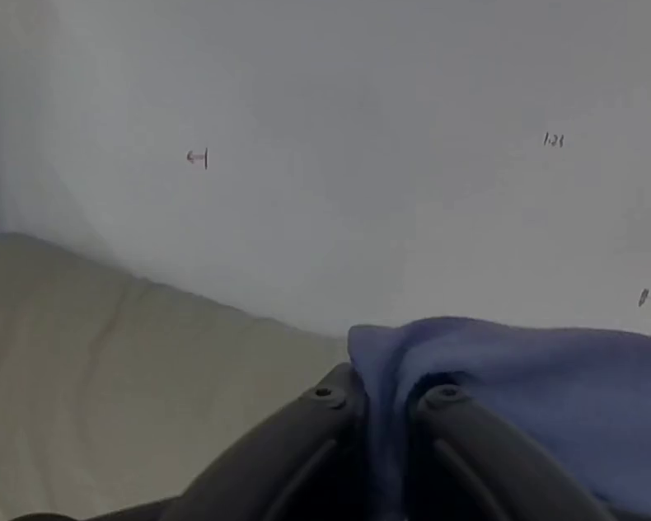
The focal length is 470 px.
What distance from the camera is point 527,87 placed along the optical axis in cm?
71.7

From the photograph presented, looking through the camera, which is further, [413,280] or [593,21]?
[413,280]

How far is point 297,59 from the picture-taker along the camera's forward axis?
764mm

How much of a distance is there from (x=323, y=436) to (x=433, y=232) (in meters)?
0.817

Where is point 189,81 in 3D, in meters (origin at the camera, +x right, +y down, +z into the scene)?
(-0.263, -0.325, 0.816)

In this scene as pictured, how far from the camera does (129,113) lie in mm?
869

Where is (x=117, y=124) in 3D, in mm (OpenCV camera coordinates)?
(-437, -261, 886)

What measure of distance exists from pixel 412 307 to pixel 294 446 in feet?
2.938

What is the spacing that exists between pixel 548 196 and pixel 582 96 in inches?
7.87

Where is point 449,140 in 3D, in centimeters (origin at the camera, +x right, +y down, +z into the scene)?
(21.9, -20.9, 78.6)

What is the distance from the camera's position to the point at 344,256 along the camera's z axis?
36.53 inches

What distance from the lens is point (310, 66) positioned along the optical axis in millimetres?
766

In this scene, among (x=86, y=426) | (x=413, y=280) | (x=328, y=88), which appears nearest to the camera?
(x=86, y=426)

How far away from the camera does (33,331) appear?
71.6 cm

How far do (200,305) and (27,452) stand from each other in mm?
458

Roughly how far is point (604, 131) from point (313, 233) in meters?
0.590

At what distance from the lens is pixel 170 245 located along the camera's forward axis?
992 millimetres

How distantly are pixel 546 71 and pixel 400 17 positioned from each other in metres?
0.274

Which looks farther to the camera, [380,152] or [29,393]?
[380,152]

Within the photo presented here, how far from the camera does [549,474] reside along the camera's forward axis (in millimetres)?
69

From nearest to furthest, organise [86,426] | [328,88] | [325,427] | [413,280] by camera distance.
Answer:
1. [325,427]
2. [86,426]
3. [328,88]
4. [413,280]

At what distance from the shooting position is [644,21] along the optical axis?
0.616 metres

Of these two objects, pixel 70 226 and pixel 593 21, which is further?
pixel 70 226
